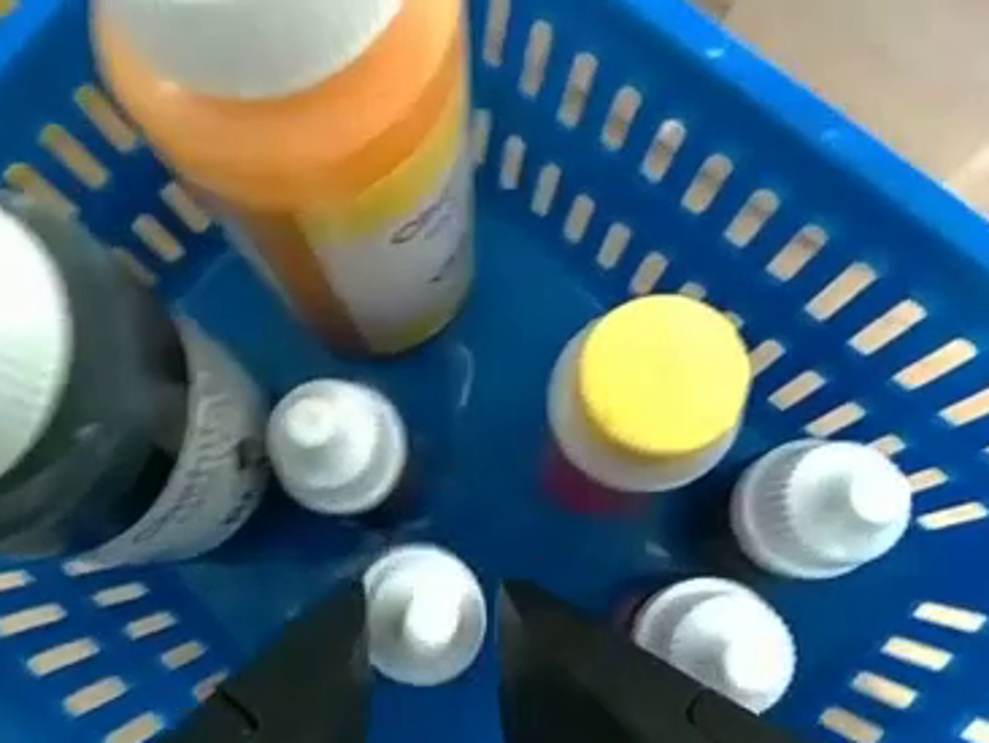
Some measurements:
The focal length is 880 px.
To place the orange bottle near (290,90) at the small white-capped bottle near (822,493), which direction across the image would it travel, left or right?
=> right
Is the small white-capped bottle near (822,493) more than 5 centimeters wide? Yes or no?
=> no
With respect to the picture, does the orange bottle near (290,90) head down or up to reach the small white-capped bottle near (822,493)?
=> down
